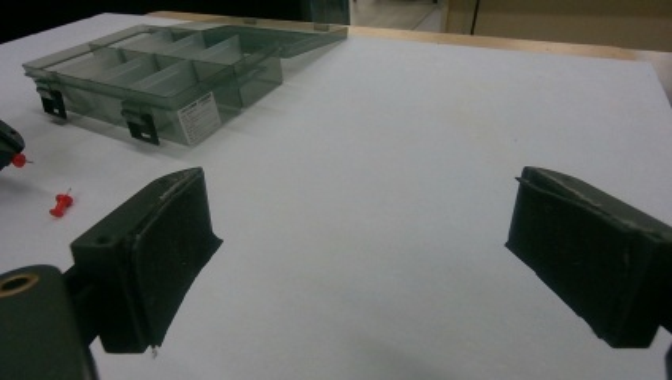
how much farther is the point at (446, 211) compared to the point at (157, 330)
About 0.129 m

